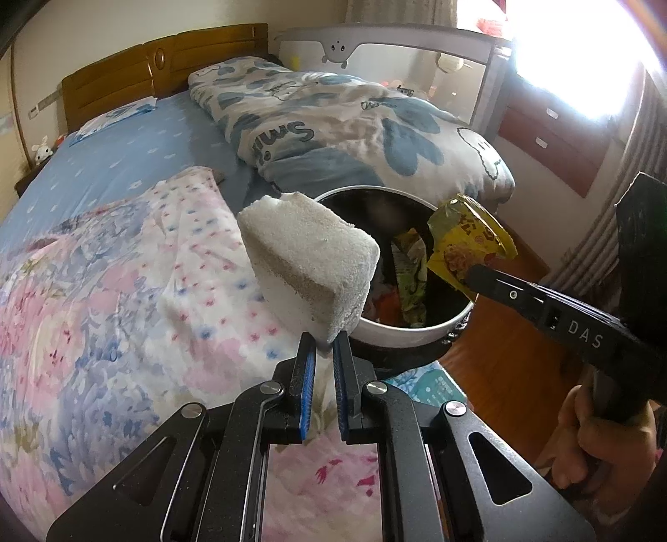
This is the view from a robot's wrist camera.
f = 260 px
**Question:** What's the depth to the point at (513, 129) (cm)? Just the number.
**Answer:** 96

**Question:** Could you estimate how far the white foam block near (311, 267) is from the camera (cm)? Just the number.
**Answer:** 7

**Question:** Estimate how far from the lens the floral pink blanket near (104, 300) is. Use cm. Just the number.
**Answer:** 20

